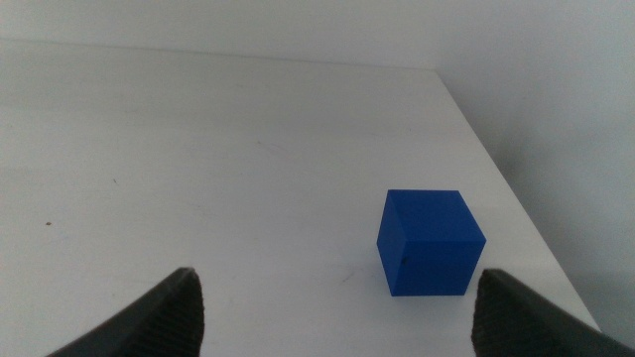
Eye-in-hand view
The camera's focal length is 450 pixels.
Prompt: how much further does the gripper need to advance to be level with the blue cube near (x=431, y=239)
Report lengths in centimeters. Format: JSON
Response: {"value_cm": 14.1}

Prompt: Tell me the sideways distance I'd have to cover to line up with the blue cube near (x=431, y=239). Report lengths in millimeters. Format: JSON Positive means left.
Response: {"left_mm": -61}

